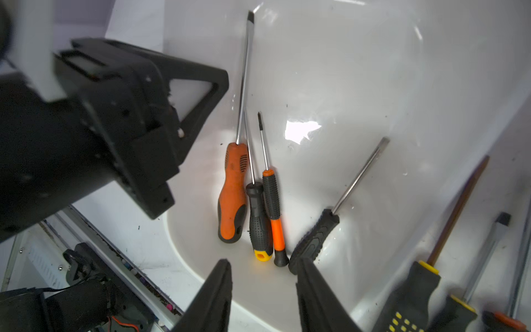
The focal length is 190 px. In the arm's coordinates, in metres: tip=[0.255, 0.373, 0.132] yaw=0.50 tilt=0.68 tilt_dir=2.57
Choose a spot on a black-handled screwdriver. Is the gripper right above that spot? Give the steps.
Black-handled screwdriver: pixel (315, 238)
Spot straight below the gripper: (300, 228)
Offset right in the image ≈ 0.016 m
Offset up in the image ≈ -0.006 m
Image right, in the arm's axes = (cos(yaw), sin(yaw)) = (cos(0.50), sin(0.50)) = (0.878, 0.479)
Image up, in the arm's axes = (-sin(yaw), cos(yaw)) = (-0.479, 0.878)
Move = offset right × image right + offset up × image up = 0.016 × (0.878, 0.479) + (-0.006) × (-0.479, 0.878) = (0.017, 0.002) m
New position = tip + move = (0.255, 0.373) + (0.017, 0.002) = (0.272, 0.375) m
Distance to move = √(0.017² + 0.002²) = 0.017 m
Lined up (within 0.02 m)? 0.017 < 0.02, so yes
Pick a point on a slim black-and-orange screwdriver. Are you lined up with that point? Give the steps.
Slim black-and-orange screwdriver: pixel (273, 207)
Spot straight below the gripper: (300, 228)
Offset right in the image ≈ -0.023 m
Offset up in the image ≈ 0.021 m
Image right, in the arm's axes = (cos(yaw), sin(yaw)) = (cos(0.50), sin(0.50)) = (0.878, 0.479)
Image up, in the arm's axes = (-sin(yaw), cos(yaw)) = (-0.479, 0.878)
Move = offset right × image right + offset up × image up = -0.023 × (0.878, 0.479) + 0.021 × (-0.479, 0.878) = (-0.030, 0.007) m
New position = tip + move = (0.255, 0.373) + (-0.030, 0.007) = (0.225, 0.380) m
Distance to move = √((-0.030)² + 0.007²) = 0.031 m
Lined up (within 0.02 m)? 0.031 ≥ 0.02, so no
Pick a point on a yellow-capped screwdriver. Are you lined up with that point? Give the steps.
Yellow-capped screwdriver: pixel (258, 221)
Spot straight below the gripper: (300, 228)
Offset right in the image ≈ -0.037 m
Offset up in the image ≈ 0.007 m
Image right, in the arm's axes = (cos(yaw), sin(yaw)) = (cos(0.50), sin(0.50)) = (0.878, 0.479)
Image up, in the arm's axes = (-sin(yaw), cos(yaw)) = (-0.479, 0.878)
Move = offset right × image right + offset up × image up = -0.037 × (0.878, 0.479) + 0.007 × (-0.479, 0.878) = (-0.036, -0.012) m
New position = tip + move = (0.255, 0.373) + (-0.036, -0.012) = (0.219, 0.361) m
Distance to move = √((-0.036)² + (-0.012)²) = 0.038 m
Lined up (within 0.02 m)? 0.038 ≥ 0.02, so no
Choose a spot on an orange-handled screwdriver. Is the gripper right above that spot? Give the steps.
Orange-handled screwdriver: pixel (232, 196)
Spot straight below the gripper: (300, 228)
Offset right in the image ≈ -0.061 m
Offset up in the image ≈ 0.030 m
Image right, in the arm's axes = (cos(yaw), sin(yaw)) = (cos(0.50), sin(0.50)) = (0.878, 0.479)
Image up, in the arm's axes = (-sin(yaw), cos(yaw)) = (-0.479, 0.878)
Move = offset right × image right + offset up × image up = -0.061 × (0.878, 0.479) + 0.030 × (-0.479, 0.878) = (-0.068, -0.003) m
New position = tip + move = (0.255, 0.373) + (-0.068, -0.003) = (0.187, 0.370) m
Distance to move = √((-0.068)² + (-0.003)²) = 0.068 m
Lined up (within 0.02 m)? 0.068 ≥ 0.02, so no
